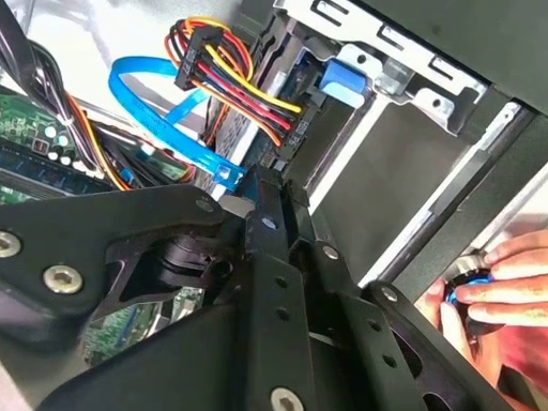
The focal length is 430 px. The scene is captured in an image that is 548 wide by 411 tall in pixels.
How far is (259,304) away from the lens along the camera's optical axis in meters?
0.08

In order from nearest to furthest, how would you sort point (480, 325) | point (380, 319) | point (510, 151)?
1. point (380, 319)
2. point (510, 151)
3. point (480, 325)

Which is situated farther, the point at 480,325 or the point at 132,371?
the point at 480,325

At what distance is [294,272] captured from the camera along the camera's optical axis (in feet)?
0.31

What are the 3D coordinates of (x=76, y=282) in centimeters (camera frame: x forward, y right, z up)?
(6.8, -3.3, -1.3)

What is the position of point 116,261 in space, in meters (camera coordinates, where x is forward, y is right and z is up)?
(0.090, -0.034, -0.012)

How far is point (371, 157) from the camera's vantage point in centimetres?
27.9

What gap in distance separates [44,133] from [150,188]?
243 mm

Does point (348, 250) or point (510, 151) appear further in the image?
point (348, 250)

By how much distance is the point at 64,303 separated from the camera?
0.207ft

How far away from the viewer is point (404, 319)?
0.11m

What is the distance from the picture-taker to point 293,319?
0.264ft

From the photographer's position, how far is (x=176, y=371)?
66 mm

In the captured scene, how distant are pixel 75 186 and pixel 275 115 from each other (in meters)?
0.20

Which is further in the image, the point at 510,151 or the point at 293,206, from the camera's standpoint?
the point at 510,151

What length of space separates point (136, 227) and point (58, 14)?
0.26 meters

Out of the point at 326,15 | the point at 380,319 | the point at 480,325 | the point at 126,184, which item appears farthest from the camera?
the point at 480,325

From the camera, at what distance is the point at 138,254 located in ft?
0.30

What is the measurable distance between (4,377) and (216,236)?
0.197 feet

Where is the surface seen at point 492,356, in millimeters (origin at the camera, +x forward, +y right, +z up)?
(450, 228, -158)

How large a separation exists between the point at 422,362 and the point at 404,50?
0.329 feet

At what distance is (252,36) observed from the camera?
0.451 ft

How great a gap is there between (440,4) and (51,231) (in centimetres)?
13.0
